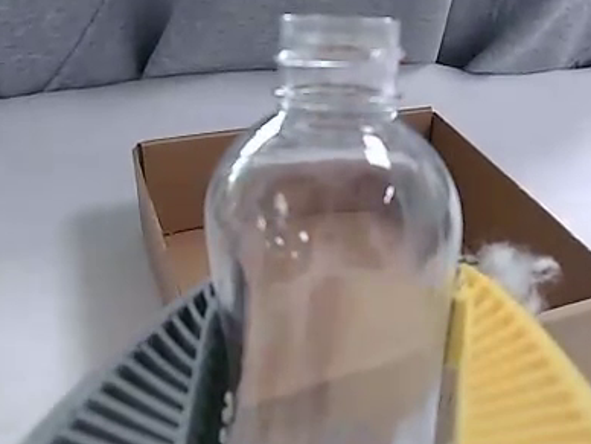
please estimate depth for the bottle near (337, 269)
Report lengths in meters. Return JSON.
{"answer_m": 0.105}
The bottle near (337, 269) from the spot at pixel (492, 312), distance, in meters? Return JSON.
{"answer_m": 0.026}
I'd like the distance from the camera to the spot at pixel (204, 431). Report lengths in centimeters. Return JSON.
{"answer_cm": 9.7}
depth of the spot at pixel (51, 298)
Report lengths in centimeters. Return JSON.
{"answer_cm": 31.9}
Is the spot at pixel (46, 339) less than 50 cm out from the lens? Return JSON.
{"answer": true}
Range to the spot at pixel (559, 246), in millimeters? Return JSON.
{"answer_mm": 295}
